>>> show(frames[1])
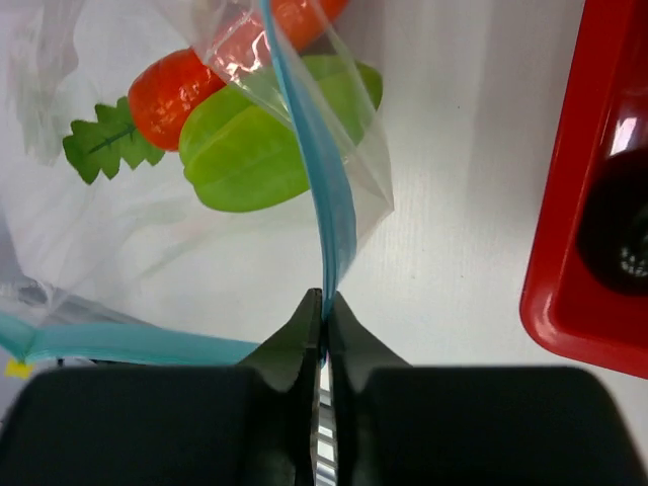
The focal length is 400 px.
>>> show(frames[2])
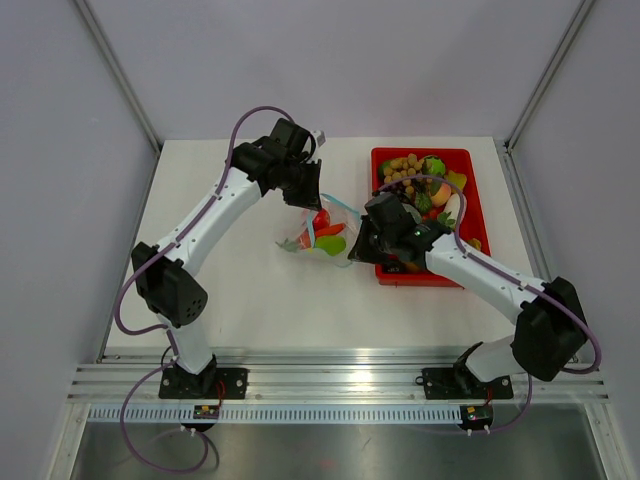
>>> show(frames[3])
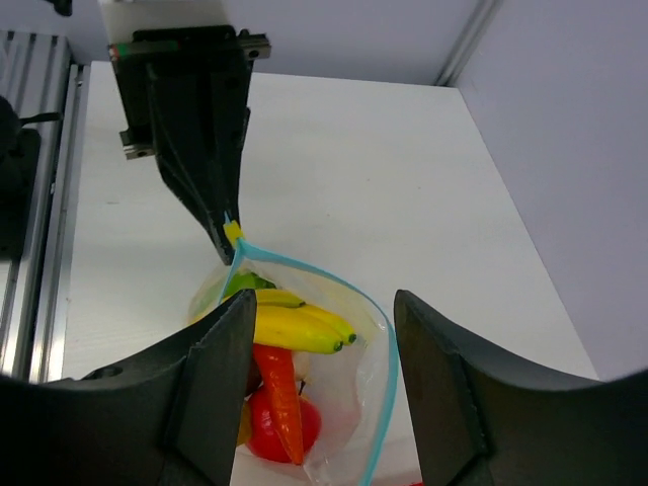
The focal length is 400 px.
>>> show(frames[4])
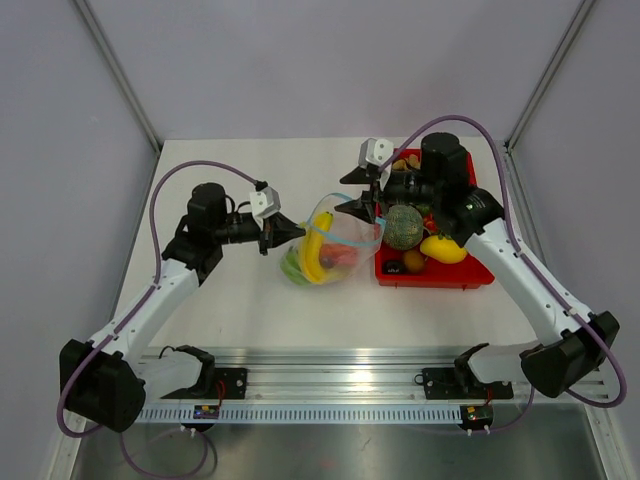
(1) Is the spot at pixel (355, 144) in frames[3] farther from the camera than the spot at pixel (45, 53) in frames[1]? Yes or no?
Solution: Yes.
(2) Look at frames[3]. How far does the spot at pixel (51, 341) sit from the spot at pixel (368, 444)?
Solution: 0.374 meters.
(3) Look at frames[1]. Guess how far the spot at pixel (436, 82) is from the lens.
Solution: 0.226 meters.
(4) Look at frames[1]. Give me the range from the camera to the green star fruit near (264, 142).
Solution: 0.186 meters.
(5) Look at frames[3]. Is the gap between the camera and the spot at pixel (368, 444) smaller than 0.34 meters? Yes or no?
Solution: No.
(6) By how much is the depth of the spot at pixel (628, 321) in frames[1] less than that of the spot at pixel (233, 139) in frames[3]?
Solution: 0.061 meters.
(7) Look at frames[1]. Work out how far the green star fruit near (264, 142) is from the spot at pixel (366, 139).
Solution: 0.080 meters.
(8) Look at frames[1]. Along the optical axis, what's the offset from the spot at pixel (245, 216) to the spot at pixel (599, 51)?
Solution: -0.203 meters.
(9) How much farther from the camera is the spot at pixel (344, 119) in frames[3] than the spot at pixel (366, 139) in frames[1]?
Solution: 0.473 meters.
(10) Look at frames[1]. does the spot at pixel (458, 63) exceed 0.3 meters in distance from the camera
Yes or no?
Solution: No.
